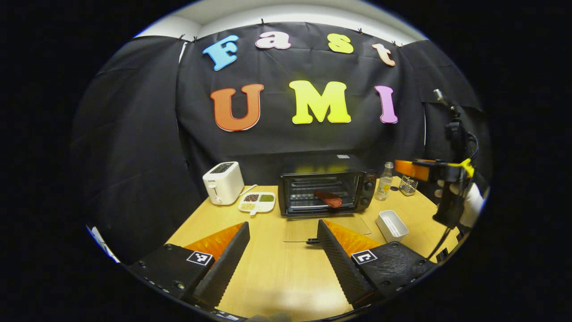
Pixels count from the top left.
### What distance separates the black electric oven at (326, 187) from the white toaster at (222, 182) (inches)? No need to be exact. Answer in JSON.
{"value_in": 17}

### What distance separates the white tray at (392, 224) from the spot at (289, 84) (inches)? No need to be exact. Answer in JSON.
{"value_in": 34}

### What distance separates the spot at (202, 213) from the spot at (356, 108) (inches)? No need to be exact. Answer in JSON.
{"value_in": 39}

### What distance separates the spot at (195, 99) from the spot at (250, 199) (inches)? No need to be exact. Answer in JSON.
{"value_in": 27}

